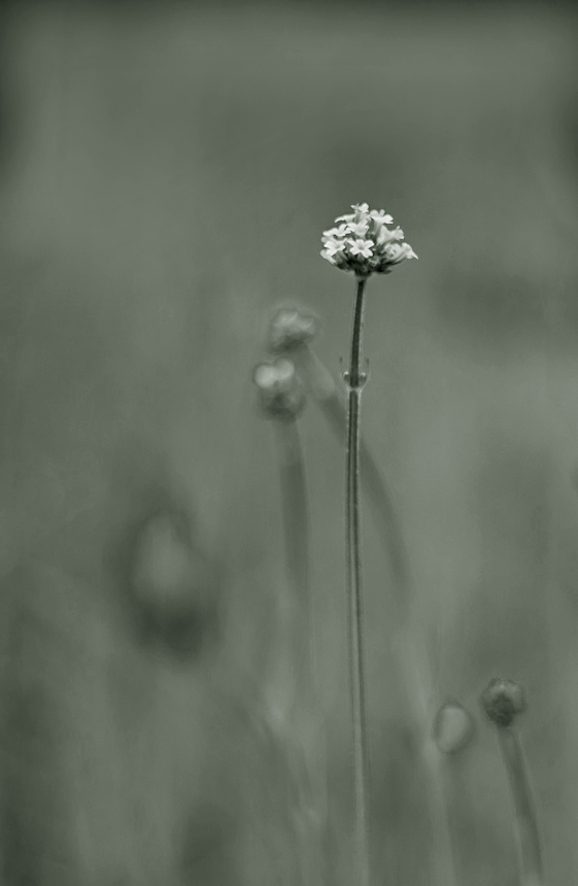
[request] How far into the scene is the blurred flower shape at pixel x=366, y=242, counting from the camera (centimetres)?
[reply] 32.5
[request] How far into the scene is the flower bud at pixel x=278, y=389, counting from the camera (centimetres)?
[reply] 38.9
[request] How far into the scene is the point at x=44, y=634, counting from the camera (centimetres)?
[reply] 50.8
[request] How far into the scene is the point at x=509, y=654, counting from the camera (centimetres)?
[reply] 51.2
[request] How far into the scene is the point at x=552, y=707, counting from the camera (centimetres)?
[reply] 47.4
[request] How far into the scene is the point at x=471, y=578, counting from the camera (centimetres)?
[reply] 56.4
